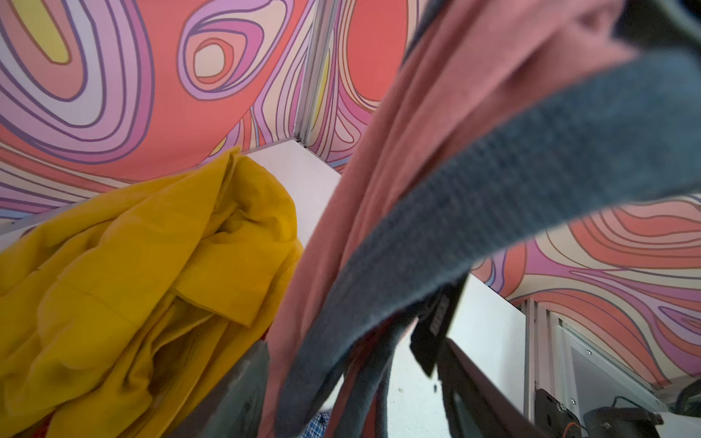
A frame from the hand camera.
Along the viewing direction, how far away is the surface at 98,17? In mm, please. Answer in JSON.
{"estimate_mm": 311}
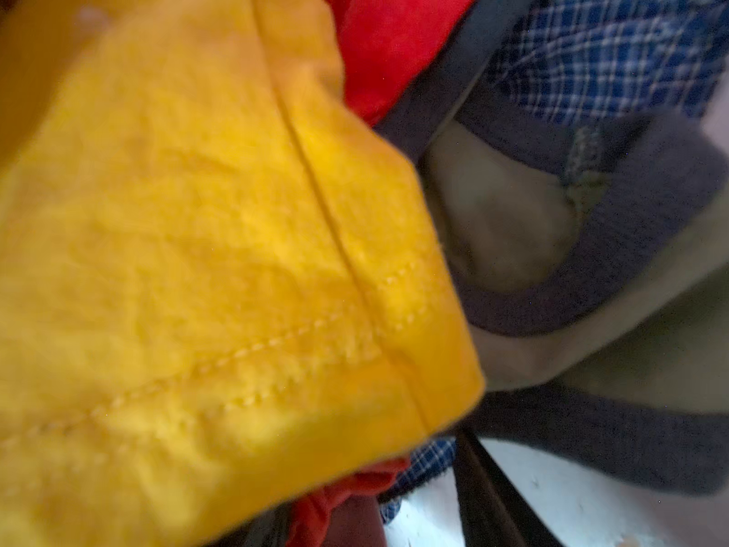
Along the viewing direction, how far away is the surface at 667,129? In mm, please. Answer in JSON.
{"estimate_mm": 70}
